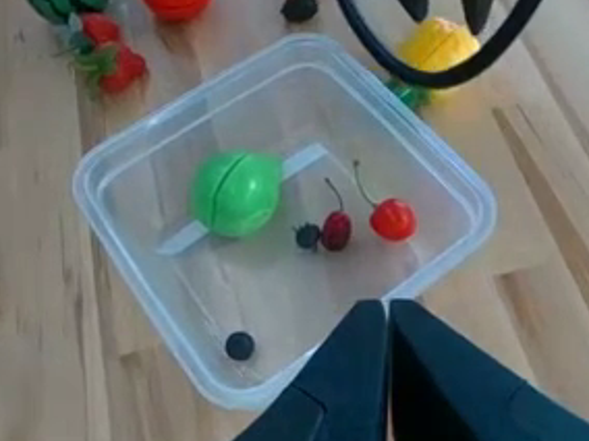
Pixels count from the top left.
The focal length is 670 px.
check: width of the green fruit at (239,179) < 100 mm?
Yes.
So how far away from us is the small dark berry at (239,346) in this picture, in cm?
36.4 cm.
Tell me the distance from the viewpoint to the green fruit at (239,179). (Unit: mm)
375 mm.
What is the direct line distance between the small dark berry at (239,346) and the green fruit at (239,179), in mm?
92 mm.
